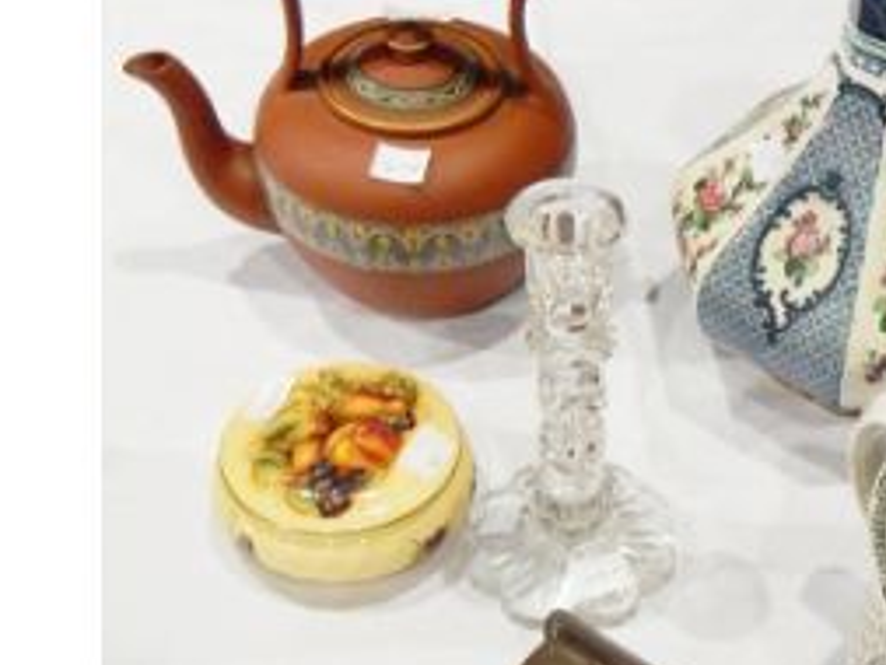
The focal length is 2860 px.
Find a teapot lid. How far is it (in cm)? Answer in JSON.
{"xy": [411, 78], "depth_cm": 129.4}
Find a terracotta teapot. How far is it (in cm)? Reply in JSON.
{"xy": [386, 134], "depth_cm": 128.3}
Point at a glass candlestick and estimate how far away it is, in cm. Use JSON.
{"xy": [572, 474], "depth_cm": 124.4}
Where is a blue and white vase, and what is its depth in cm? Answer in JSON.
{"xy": [884, 173], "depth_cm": 126.4}
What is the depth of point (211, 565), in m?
1.263
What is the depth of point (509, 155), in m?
1.293
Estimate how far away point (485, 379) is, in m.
1.359
